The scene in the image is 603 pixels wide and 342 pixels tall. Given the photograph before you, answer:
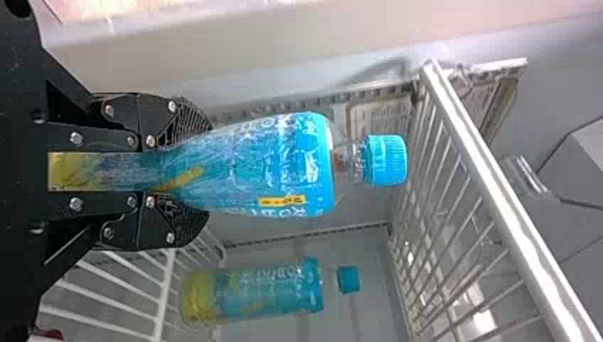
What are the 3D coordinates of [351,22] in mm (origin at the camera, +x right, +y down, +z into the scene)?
(35, -113, 235)

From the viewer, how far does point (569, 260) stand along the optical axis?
391mm

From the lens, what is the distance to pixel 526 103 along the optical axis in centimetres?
31.7

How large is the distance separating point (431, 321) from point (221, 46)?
34.6cm

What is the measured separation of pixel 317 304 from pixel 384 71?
0.820 ft

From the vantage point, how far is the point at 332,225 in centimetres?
49.8

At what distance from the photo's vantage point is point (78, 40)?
0.774 feet

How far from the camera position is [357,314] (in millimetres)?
469

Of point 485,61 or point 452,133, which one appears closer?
point 452,133

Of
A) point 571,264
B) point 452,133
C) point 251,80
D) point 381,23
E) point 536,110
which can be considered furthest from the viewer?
point 571,264

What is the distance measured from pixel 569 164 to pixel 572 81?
0.117 meters

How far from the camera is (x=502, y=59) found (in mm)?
272

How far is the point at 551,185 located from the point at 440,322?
236 millimetres

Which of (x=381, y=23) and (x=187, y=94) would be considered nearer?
(x=381, y=23)

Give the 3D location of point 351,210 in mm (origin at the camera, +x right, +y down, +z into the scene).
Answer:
(68, 61, 462)

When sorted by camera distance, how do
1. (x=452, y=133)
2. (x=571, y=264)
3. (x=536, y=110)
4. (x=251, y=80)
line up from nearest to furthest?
1. (x=452, y=133)
2. (x=251, y=80)
3. (x=536, y=110)
4. (x=571, y=264)

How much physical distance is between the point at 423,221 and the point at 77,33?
1.166ft

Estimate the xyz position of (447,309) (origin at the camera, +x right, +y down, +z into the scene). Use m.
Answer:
(0.129, 0.128, 0.280)

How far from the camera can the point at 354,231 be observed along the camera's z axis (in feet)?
1.685

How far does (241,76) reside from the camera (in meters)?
0.264

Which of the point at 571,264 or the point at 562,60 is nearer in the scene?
the point at 562,60

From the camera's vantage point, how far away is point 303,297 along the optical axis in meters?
0.335

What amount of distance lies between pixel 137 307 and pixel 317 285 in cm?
33.6
